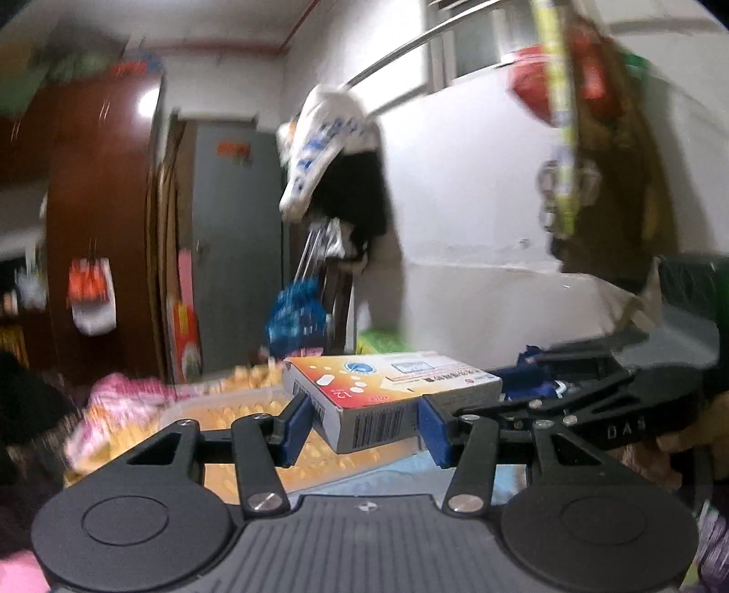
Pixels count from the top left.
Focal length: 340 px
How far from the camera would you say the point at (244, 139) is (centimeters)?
226.8 cm, roughly.
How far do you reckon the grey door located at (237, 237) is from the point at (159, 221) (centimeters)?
63.4 cm or so.
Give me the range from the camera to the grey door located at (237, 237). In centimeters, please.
243.7 cm, roughly.
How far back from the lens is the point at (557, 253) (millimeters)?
I'd estimate 586 mm.
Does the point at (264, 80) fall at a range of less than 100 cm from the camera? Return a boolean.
False
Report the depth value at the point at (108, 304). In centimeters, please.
Its depth is about 170.2 cm.
